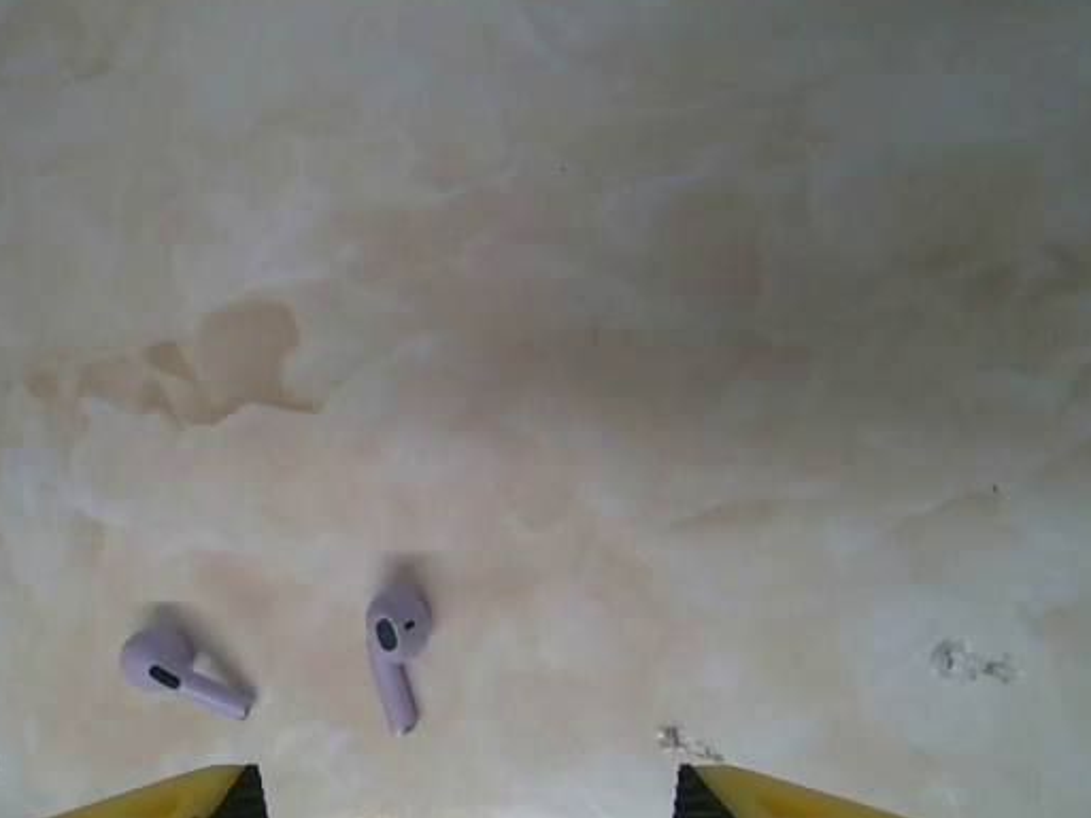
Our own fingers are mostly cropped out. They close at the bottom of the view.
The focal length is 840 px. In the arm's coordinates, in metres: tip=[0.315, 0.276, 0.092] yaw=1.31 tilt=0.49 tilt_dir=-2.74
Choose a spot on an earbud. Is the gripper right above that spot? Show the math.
Earbud: at (396, 615)
Spot straight below the gripper: (593, 636)
Gap right in the picture ≈ -0.038 m
Gap up in the picture ≈ 0.005 m
Picture right, in the arm's axes = (cos(yaw), sin(yaw)) = (cos(1.31), sin(1.31)) = (0.258, 0.966)
Picture up, in the arm's axes = (-sin(yaw), cos(yaw)) = (-0.966, 0.258)
Move = gap right * picture right + gap up * picture up = -0.038 * (0.258, 0.966) + 0.005 * (-0.966, 0.258) = (-0.015, -0.035) m
New position = tip + move = (0.315, 0.276) + (-0.015, -0.035) = (0.300, 0.241) m
Distance to move = sqrt((-0.015)^2 + (-0.035)^2) = 0.038 m
Lined up (within 0.02 m)? 0.038 >= 0.02, so no
